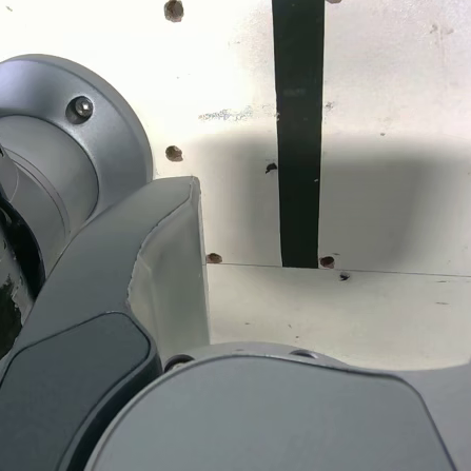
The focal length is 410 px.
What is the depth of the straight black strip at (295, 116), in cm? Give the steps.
Real size ≈ 2.0 cm
Edge pixels: (276, 116), (321, 116)
Apparent size = 321 − 276 = 45 px
Distance = focal length × real size / apparent size = 410 × 2.0 / 45 = 18.2 cm
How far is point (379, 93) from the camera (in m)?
0.173
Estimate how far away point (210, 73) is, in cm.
18.4
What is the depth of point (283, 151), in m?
0.197
